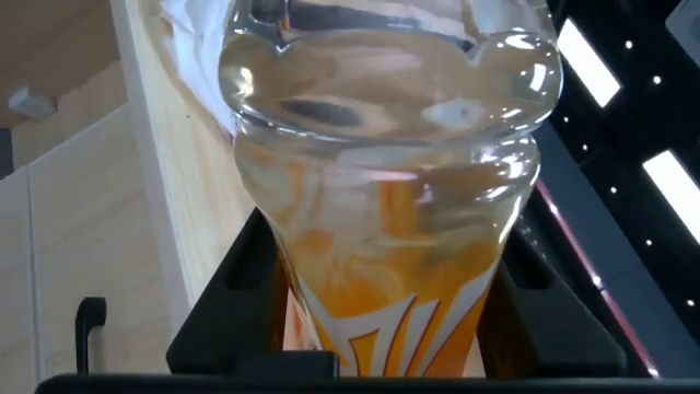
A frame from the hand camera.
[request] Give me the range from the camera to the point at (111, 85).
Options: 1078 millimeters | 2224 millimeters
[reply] 1078 millimeters
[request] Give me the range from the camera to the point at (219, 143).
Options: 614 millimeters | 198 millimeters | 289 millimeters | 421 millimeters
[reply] 421 millimeters
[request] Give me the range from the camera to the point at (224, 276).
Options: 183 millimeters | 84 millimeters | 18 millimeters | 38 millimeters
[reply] 84 millimeters
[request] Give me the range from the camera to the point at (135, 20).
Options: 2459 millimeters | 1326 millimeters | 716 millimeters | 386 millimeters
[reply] 386 millimeters
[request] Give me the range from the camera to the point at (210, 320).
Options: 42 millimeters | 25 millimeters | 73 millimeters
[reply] 73 millimeters
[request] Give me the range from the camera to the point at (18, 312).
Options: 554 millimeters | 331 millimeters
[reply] 331 millimeters
